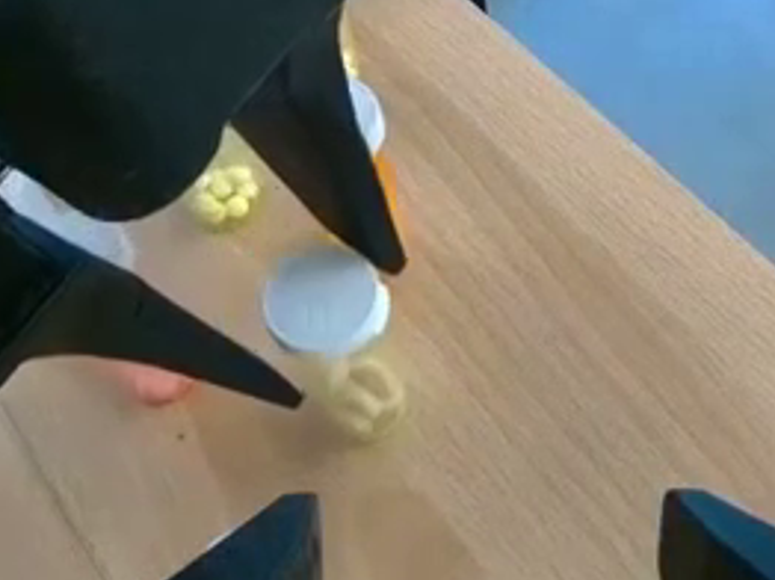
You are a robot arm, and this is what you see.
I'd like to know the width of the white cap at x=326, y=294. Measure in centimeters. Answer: My estimate is 2.7 cm.
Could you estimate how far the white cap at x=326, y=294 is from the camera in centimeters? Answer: It's roughly 20.5 cm from the lens.
